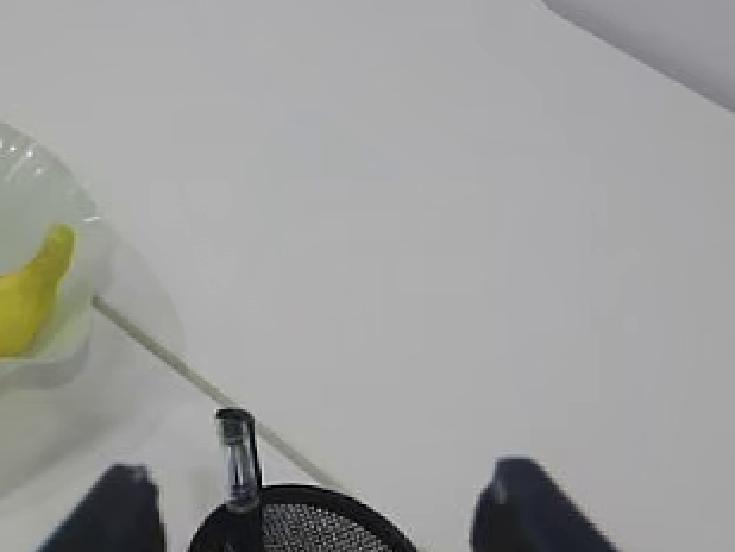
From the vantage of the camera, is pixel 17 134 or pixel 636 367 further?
pixel 636 367

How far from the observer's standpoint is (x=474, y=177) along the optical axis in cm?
77.4

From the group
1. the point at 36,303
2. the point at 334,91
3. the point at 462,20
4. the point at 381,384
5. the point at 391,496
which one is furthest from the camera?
the point at 462,20

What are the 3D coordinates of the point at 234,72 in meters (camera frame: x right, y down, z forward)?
(-0.091, -0.139, 0.790)

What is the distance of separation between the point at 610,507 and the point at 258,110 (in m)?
0.344

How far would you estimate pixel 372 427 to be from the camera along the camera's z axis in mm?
573

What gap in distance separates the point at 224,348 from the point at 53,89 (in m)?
0.233

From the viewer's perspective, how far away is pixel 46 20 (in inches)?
30.35

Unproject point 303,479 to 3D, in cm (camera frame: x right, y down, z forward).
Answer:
(-2.9, 9.3, 53.5)

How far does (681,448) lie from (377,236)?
0.207 meters

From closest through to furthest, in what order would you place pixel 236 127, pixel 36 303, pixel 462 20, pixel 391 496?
pixel 36 303 < pixel 391 496 < pixel 236 127 < pixel 462 20

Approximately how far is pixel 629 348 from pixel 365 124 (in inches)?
9.25

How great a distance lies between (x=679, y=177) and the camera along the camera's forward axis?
853 millimetres

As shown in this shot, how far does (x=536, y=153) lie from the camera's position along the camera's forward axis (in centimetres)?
82.2

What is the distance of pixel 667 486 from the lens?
60.4 cm

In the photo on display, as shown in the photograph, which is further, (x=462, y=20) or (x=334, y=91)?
(x=462, y=20)

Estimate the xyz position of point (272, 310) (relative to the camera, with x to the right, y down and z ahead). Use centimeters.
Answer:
(-5.0, 1.8, 61.7)

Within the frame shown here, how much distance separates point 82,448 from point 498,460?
0.667 feet

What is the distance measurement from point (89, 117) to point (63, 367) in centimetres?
21.2

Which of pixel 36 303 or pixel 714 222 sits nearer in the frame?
pixel 36 303

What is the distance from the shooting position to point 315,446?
55.3cm

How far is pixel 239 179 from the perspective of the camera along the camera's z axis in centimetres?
69.6

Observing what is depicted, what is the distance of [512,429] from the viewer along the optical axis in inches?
23.65
